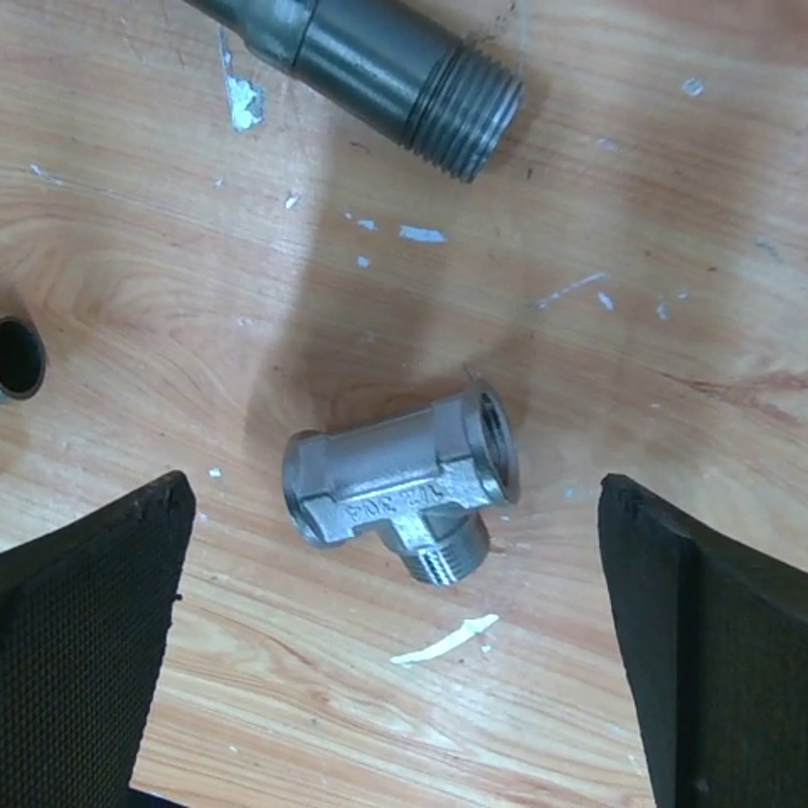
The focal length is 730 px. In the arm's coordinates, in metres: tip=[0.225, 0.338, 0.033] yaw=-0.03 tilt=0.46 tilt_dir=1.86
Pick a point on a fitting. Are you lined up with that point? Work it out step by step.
Fitting: at (399, 478)
Going straight down, the gripper lands at: (396, 494)
Error right in the picture ≈ 0.002 m
Error up in the picture ≈ 0.007 m
Picture right, in the arm's axes = (cos(yaw), sin(yaw)) = (cos(-0.03), sin(-0.03)) = (1.000, -0.030)
Picture up, in the arm's axes = (-sin(yaw), cos(yaw)) = (0.030, 1.000)
Move = error right * picture right + error up * picture up = 0.002 * (1.000, -0.030) + 0.007 * (0.030, 1.000) = (0.002, 0.007) m
Target = tip + move = (0.225, 0.338) + (0.002, 0.007) = (0.227, 0.345) m
Length of the move = sqrt(0.002^2 + 0.007^2) = 0.007 m
Lined up (within 0.02 m)? 0.007 < 0.02, so yes
